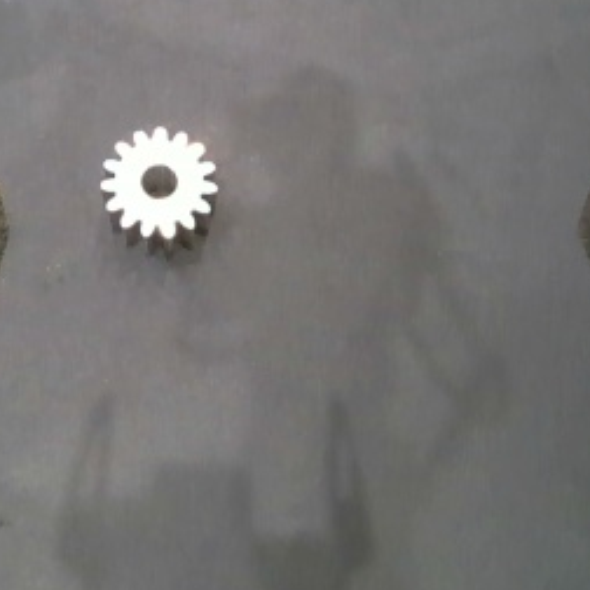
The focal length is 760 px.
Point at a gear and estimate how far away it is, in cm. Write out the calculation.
Pixel: (158, 188)
Endpoints: (108, 177), (213, 200)
Size in pixels = sqrt((213 - 108)^2 + (200 - 177)^2) = 107 px
Real size: about 4.6 cm
Depth = focal length * real size / size in pixels = 760 * 4.6 / 107 = 32.7 cm
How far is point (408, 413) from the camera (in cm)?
33.8
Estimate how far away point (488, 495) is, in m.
0.330
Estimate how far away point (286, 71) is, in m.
0.379
